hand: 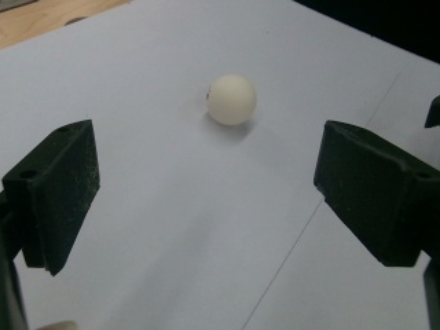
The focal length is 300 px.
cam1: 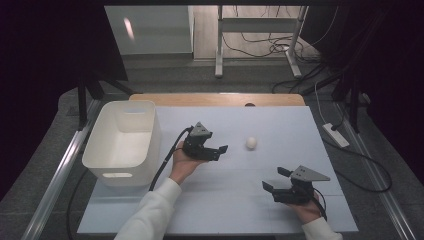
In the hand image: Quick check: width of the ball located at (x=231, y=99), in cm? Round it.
About 4 centimetres
